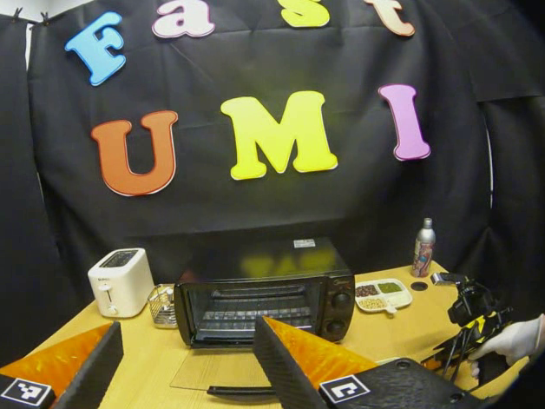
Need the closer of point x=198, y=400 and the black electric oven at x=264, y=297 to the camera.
Point x=198, y=400
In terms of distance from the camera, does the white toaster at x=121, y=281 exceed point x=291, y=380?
Yes
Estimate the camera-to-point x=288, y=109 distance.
81.6 centimeters
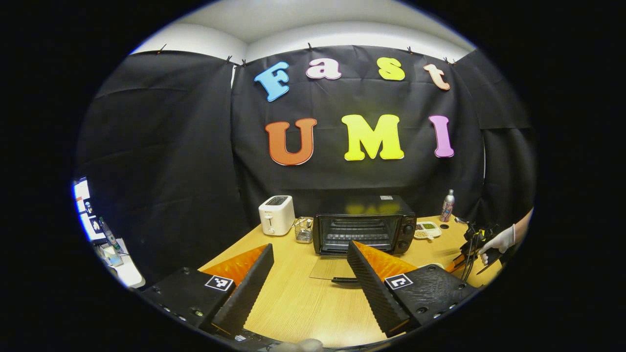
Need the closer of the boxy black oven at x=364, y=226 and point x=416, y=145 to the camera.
The boxy black oven at x=364, y=226
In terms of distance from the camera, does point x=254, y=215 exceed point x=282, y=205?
Yes
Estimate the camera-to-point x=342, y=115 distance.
78.0 centimeters
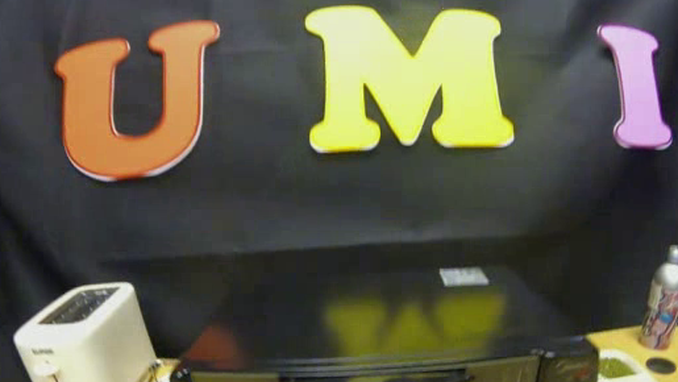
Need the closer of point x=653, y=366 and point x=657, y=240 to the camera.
Point x=653, y=366
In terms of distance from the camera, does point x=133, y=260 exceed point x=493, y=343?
Yes
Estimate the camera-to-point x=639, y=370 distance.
40.4 centimeters
